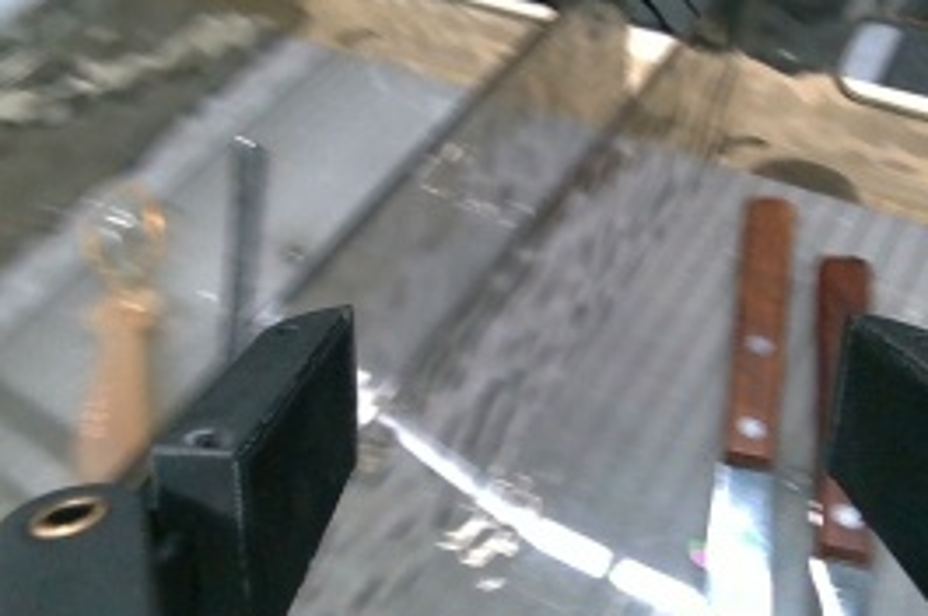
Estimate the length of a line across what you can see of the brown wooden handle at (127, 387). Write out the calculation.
Real span ≈ 1.9 cm
Opposite edges: (91, 383), (150, 390)
Span in pixels = √((150 − 91)² + (390 − 383)²) = 59 px
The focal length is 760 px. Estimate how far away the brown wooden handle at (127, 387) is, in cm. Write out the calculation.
Depth = focal length × real span ÷ span in pixels = 760 × 1.9 ÷ 59 = 24.5 cm
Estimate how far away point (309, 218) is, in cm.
29.3
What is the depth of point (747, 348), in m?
0.23
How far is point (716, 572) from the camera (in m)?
0.20
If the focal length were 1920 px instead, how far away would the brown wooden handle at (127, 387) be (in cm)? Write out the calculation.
Depth = focal length × real span ÷ span in pixels = 1920 × 1.9 ÷ 59 = 61.8 cm
